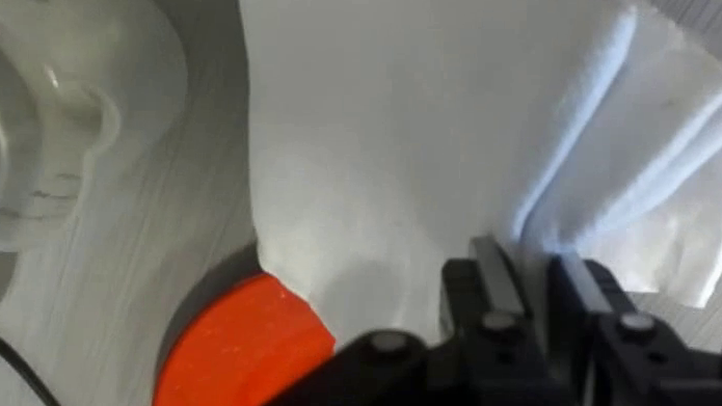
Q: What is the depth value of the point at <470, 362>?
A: 11.6 cm
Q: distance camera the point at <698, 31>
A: 23.9 cm
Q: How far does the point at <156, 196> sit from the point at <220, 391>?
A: 9.1 cm
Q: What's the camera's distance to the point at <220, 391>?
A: 33.9 cm
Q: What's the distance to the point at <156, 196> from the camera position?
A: 32.7 cm
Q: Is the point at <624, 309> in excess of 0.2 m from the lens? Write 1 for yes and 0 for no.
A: 0
